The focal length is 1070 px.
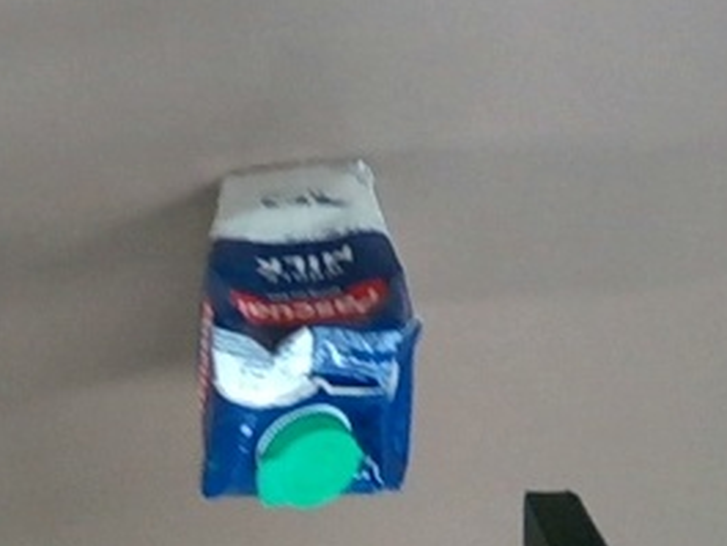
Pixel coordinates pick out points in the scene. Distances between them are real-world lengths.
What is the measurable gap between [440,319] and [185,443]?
0.15m

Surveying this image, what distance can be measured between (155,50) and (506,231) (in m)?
0.20

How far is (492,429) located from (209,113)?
0.23 meters

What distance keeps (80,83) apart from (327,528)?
272 mm

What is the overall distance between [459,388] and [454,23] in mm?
191

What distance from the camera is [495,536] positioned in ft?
1.99

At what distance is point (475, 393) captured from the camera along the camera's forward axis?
1.882 feet

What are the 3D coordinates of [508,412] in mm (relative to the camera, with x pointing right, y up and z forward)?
(75, -71, 579)

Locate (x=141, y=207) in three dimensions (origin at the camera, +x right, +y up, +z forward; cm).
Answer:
(-11.0, 3.3, 51.8)

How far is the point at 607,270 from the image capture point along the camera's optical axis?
55.5 centimetres

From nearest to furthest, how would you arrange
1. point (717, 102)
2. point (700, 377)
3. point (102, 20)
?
point (102, 20) → point (717, 102) → point (700, 377)

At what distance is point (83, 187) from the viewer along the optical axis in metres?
0.51

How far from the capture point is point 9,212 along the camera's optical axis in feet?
1.68

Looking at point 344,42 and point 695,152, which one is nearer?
point 344,42

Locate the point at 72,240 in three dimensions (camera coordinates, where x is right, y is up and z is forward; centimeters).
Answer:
(-14.4, 1.6, 52.1)

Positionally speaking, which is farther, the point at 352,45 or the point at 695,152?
the point at 695,152

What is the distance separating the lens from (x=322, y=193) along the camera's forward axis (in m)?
0.47

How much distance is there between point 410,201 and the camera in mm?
531

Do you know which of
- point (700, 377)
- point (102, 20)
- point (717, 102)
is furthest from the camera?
point (700, 377)

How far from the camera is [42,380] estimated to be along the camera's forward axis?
0.55 meters

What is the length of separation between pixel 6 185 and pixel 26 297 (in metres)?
0.06

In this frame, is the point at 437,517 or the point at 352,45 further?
the point at 437,517

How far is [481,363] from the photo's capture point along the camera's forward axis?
567mm
